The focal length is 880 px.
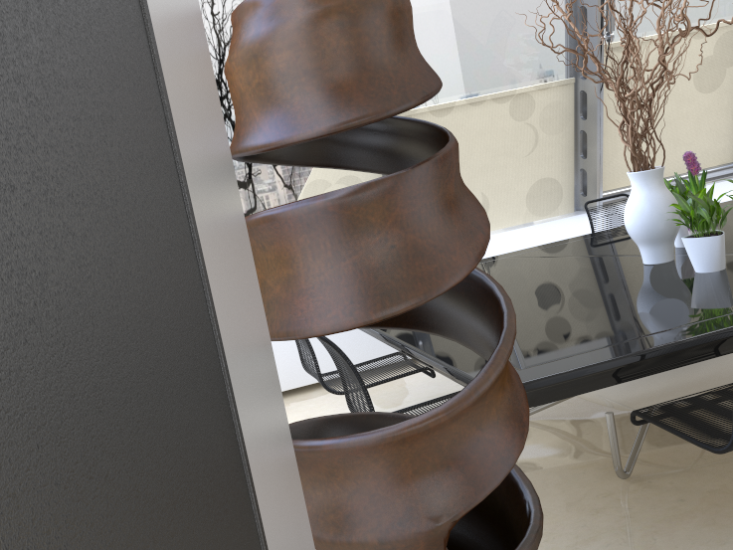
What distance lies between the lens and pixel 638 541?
317cm

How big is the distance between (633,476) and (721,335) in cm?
107

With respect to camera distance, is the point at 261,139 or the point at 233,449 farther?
the point at 261,139

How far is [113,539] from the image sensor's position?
0.30 metres

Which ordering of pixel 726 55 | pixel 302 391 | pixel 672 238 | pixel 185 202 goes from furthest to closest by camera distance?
1. pixel 726 55
2. pixel 302 391
3. pixel 672 238
4. pixel 185 202

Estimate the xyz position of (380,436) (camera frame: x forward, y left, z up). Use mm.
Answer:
(1407, -22, -257)

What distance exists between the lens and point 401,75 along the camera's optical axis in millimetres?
1443

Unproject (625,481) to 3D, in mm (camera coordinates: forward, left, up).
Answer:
(3679, -1059, -850)

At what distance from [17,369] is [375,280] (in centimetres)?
116

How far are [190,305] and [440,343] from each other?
2.93m

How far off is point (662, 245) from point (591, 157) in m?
2.65

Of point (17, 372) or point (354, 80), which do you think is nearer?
point (17, 372)

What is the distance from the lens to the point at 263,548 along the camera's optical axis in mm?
567

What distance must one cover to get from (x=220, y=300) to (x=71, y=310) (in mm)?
418

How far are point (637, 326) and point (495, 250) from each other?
323cm

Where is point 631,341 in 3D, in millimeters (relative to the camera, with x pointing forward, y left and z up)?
(2926, -859, -218)

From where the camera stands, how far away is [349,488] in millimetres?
1477

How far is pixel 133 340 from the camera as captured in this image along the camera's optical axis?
366mm

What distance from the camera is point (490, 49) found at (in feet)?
20.7

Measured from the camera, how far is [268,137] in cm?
143

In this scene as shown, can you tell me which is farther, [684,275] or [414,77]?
[684,275]

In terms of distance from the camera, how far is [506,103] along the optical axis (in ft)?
21.1

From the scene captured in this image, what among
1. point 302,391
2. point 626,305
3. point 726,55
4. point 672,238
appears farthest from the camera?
point 726,55
